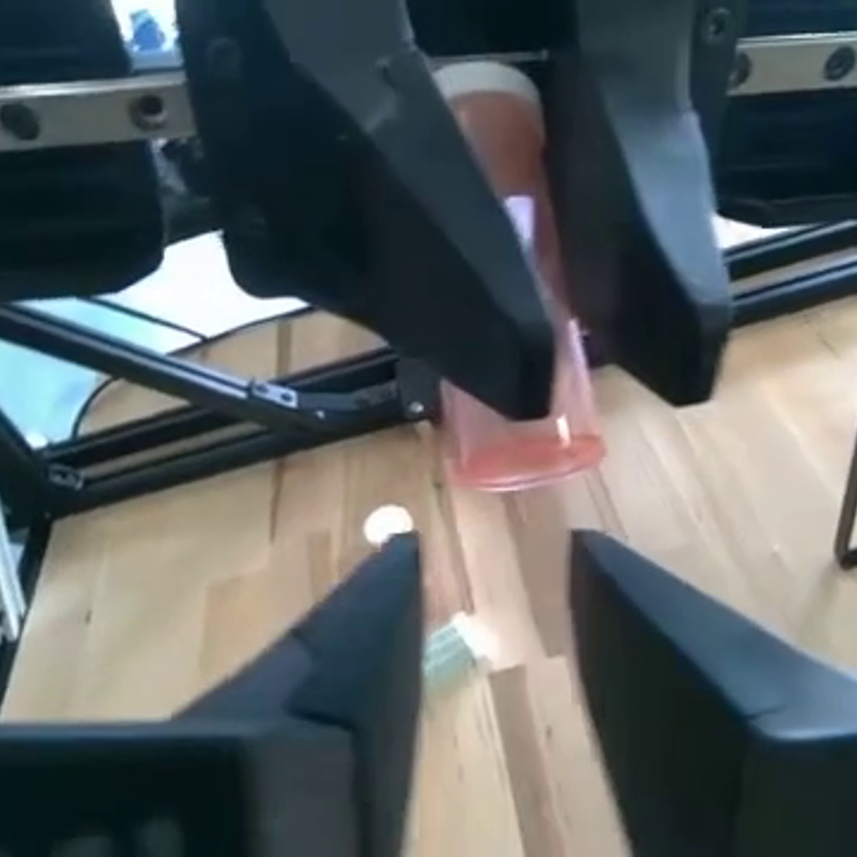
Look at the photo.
measured depth of the pink-orange medicine bottle	12 cm
end-effector offset to the white cap	left 1 cm, up 6 cm, forward 3 cm
Wrist-cam up/down from the gripper's centerline toward the pink-orange medicine bottle	up
